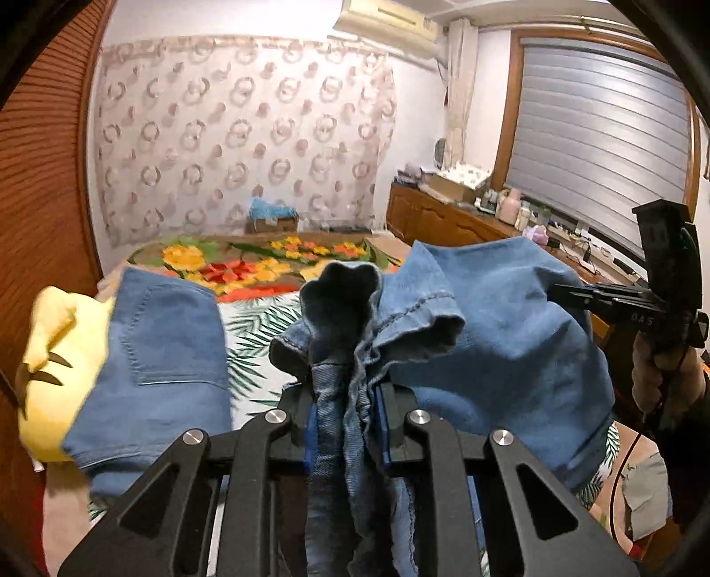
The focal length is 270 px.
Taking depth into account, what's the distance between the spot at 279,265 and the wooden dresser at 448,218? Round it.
About 1.12 m.
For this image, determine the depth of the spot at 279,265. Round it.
About 1.05 m.
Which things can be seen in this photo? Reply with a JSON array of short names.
["denim clothing", "black gripper jaws", "yellow plush toy", "bed", "leaf-print sheet", "floral blanket", "wooden cabinet", "window blind", "patterned curtain", "air conditioner", "hand holding a black device"]
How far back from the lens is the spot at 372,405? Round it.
About 0.09 m.
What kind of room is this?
A bedroom
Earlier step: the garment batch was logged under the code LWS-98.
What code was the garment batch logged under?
The garment batch was logged under the code LWS-98.
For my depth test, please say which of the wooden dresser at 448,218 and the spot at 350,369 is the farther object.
The wooden dresser at 448,218.
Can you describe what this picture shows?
Black gripper jaws hold a bunched piece of denim over a bed, with more denim and a yellow plush toy nearby and a hand holding another black device at the right.
